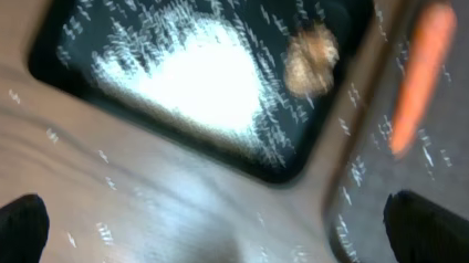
the orange carrot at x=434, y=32 left or right of hand ... right
